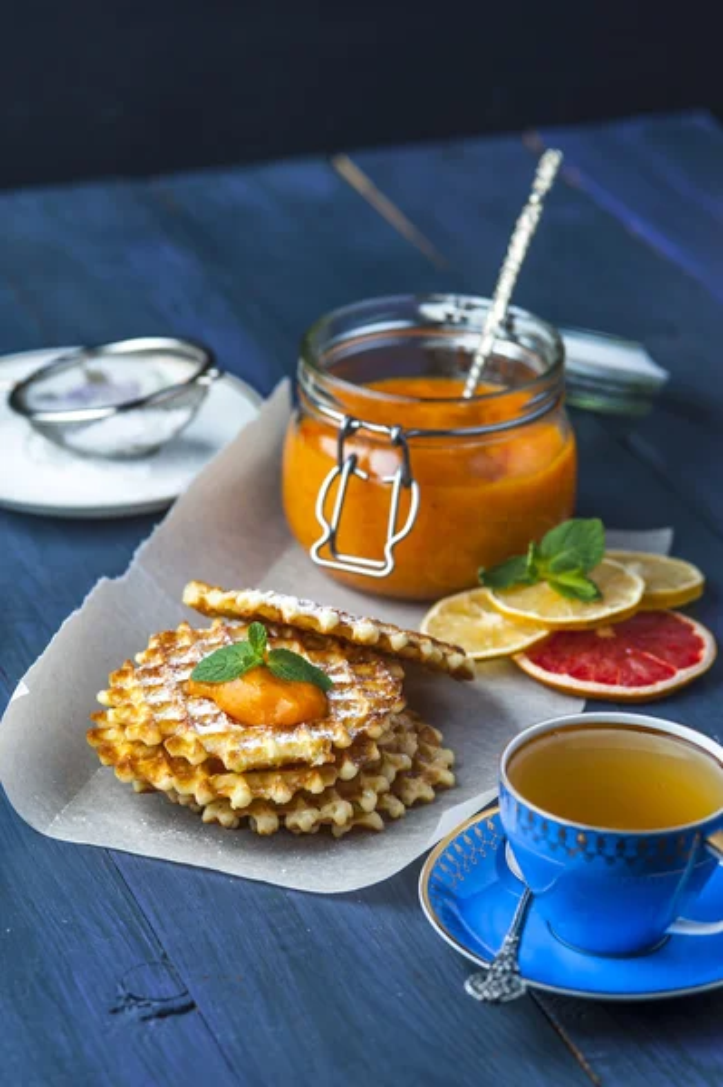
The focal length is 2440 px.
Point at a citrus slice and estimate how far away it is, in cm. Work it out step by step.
Location: (575, 611)
Opposite edges: (499, 609), (644, 591)
Size in pixels = sqrt((644 - 499)^2 + (609 - 591)^2) = 146 px
Physical size ≈ 5.3 cm
Distance from the camera = focal length * physical size / size in pixels = 2440 * 5.3 / 146 = 88.6 cm
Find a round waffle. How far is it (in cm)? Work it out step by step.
Location: (348, 794)
Opposite edges: (138, 790), (450, 769)
Size in pixels = sqrt((450 - 138)^2 + (790 - 769)^2) = 313 px
Physical size ≈ 9.9 cm
Distance from the camera = focal length * physical size / size in pixels = 2440 * 9.9 / 313 = 77.2 cm
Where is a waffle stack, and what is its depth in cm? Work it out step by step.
Location: (279, 759)
Opposite edges: (95, 716), (439, 734)
Size in pixels = sqrt((439 - 95)^2 + (734 - 716)^2) = 344 px
Physical size ≈ 11.1 cm
Distance from the camera = focal length * physical size / size in pixels = 2440 * 11.1 / 344 = 78.7 cm
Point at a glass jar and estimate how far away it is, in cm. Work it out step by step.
Location: (424, 444)
Opposite edges: (341, 578), (511, 310)
Size in pixels = sqrt((511 - 341)^2 + (578 - 310)^2) = 317 px
Physical size ≈ 11.8 cm
Distance from the camera = focal length * physical size / size in pixels = 2440 * 11.8 / 317 = 90.8 cm
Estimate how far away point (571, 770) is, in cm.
71.9
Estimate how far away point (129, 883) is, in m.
0.758
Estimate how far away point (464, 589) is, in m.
0.912
